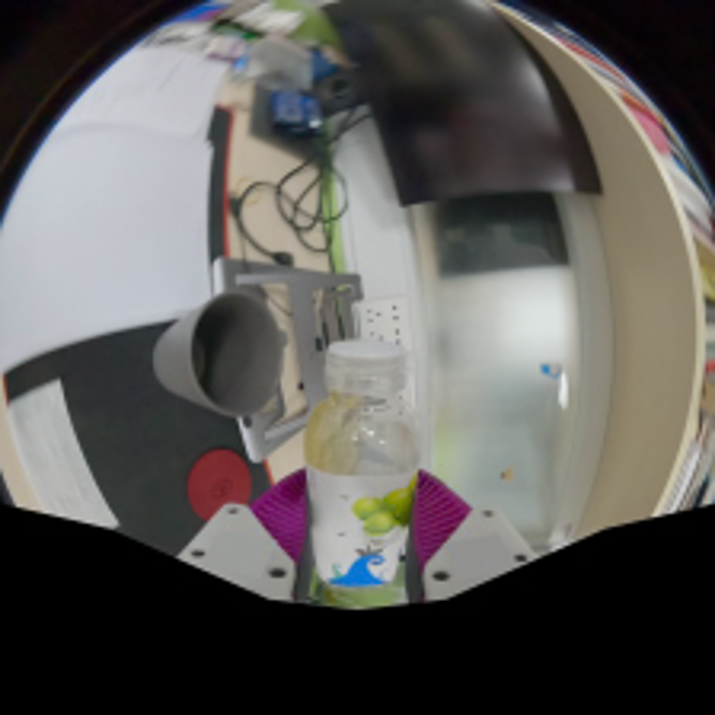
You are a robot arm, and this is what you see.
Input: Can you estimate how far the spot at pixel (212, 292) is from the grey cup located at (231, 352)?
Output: 3.2 in
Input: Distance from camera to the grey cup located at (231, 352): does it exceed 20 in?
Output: No
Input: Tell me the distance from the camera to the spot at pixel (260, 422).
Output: 11.7 in
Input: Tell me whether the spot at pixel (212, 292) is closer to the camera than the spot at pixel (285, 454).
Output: Yes
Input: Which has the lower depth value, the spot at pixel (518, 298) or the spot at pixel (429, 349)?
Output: The spot at pixel (518, 298)
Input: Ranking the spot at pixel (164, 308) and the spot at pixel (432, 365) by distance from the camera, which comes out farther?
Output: The spot at pixel (432, 365)
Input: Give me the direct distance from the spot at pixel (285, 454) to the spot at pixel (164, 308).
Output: 9.5 in
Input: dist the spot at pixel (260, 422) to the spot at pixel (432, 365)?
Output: 11.6 in
